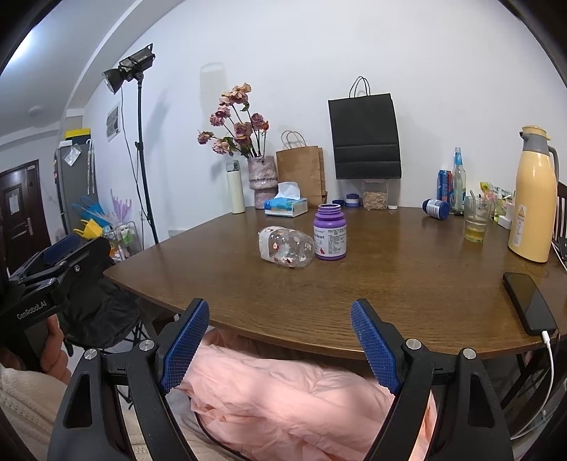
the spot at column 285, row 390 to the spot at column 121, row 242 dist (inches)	77.2
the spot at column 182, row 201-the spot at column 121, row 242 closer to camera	spot at column 182, row 201
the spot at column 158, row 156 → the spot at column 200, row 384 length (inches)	61.0
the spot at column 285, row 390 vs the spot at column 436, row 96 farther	spot at column 436, row 96
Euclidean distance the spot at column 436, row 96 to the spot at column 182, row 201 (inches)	60.2
